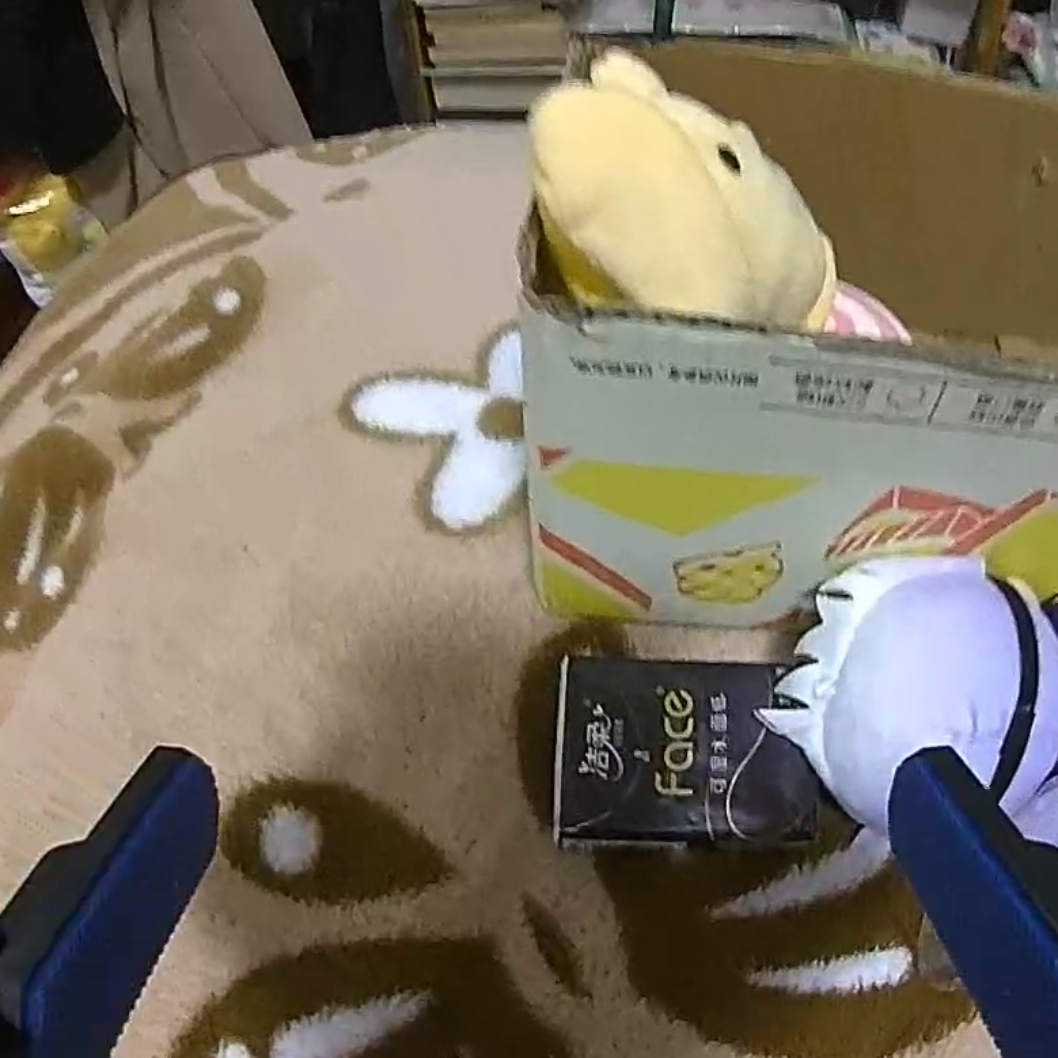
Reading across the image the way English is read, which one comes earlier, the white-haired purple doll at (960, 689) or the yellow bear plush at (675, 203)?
the yellow bear plush
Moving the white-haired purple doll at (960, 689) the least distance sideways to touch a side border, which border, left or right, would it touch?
right
